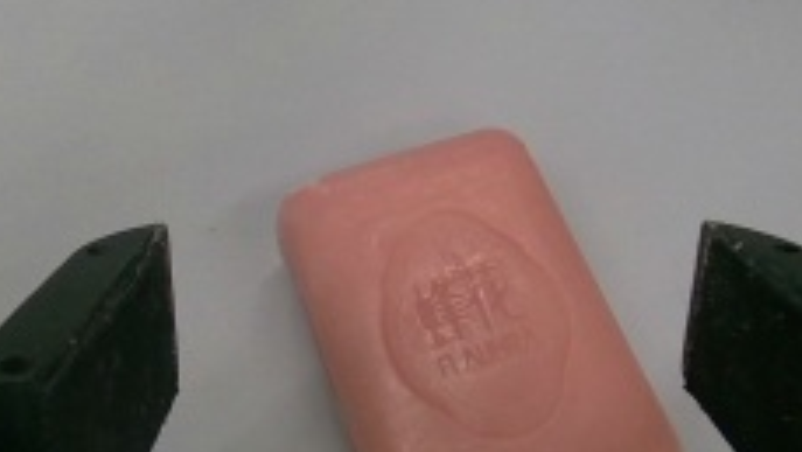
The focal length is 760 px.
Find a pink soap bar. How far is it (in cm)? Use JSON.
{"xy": [516, 446], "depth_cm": 12.5}
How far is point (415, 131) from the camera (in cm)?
18.2
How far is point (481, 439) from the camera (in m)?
0.125
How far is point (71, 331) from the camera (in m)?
0.073
